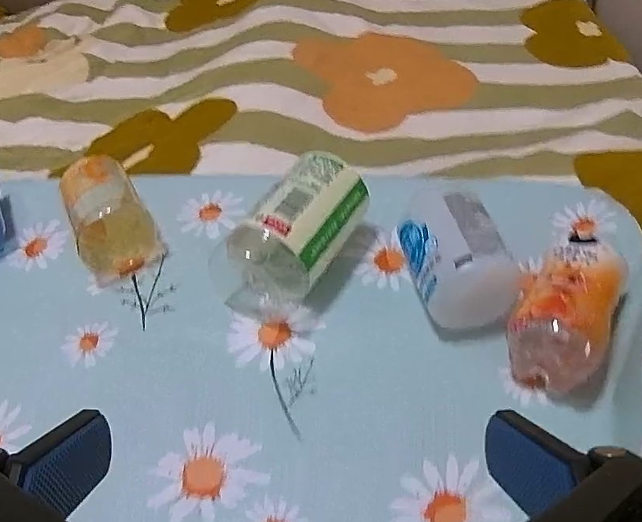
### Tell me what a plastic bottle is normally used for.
It is normally used to hold liquids such as drinks.

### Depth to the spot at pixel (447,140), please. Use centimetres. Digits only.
77.4

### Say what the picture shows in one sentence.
Four plastic bottles lie on a light blue daisy-print surface, with a striped floral fabric behind them and two gripper fingers at the bottom edge.

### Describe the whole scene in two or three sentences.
A light blue surface printed with white daisies holds a row of plastic bottles, including one with a green and cream label and one with an orange wrapper. Behind it is a fabric with wavy olive and white stripes and large orange and mustard flowers. The dark blue and black tips of a gripper reach in from the lower left and lower right.

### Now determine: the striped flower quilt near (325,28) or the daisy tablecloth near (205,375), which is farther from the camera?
striped flower quilt

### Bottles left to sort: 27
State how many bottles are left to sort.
There are 27 bottles left to sort.

